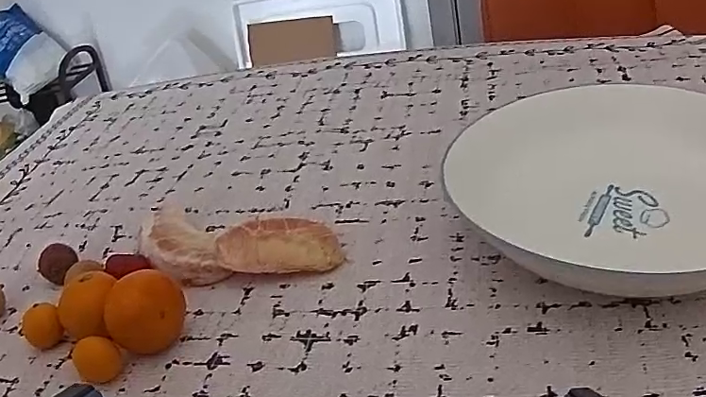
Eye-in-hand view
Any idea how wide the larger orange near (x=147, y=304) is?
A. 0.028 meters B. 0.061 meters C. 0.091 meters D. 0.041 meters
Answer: D
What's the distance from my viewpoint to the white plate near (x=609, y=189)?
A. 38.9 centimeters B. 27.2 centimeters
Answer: A
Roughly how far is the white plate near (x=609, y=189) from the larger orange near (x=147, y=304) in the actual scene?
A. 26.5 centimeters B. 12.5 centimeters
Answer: A
